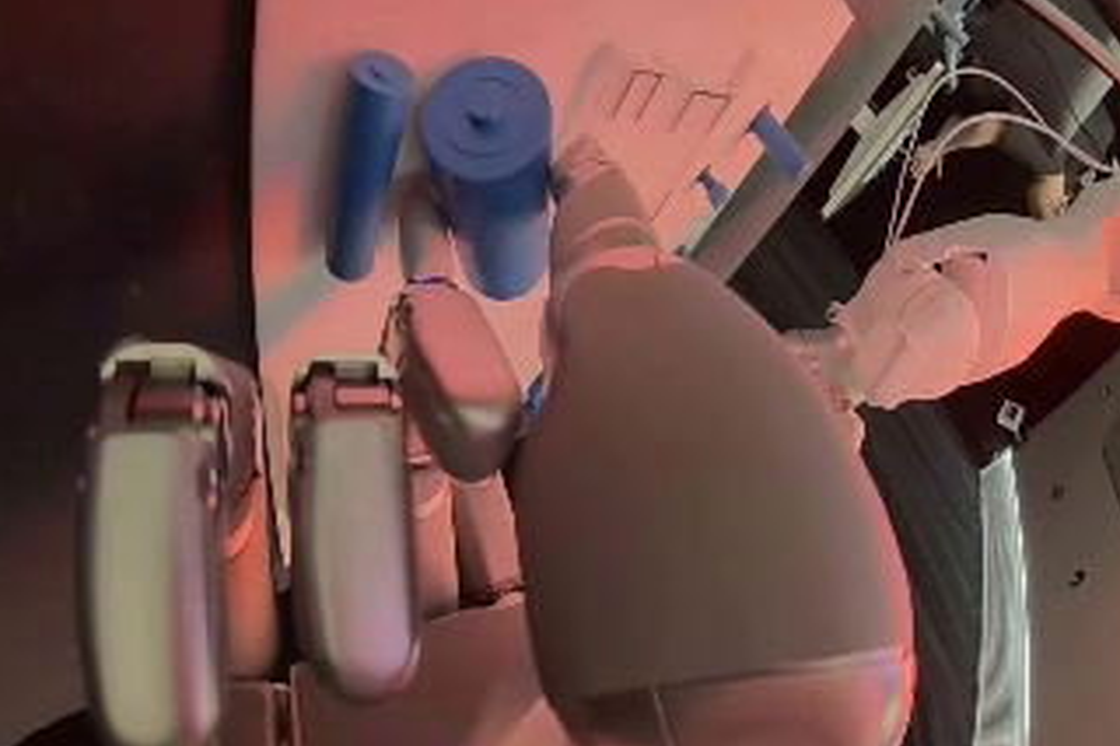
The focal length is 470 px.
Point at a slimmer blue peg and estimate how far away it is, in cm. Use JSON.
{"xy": [369, 159], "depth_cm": 9.6}
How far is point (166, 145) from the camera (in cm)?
7.9
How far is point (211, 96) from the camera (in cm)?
8.0
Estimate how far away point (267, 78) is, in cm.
8.3
